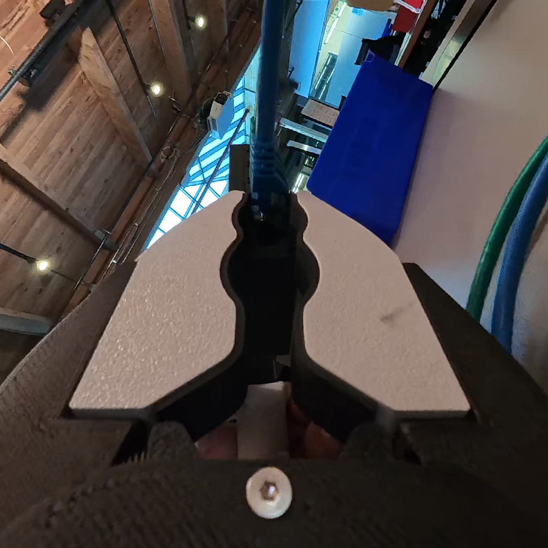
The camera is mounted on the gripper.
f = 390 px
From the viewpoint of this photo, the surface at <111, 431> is 64 millimetres away.
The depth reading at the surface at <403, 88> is 489 millimetres.
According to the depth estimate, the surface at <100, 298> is 85 millimetres from the camera.
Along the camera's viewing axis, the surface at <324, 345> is 77 millimetres out.
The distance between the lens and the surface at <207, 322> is 81 millimetres.
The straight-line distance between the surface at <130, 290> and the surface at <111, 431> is 31 millimetres.
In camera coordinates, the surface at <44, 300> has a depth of 4923 millimetres.
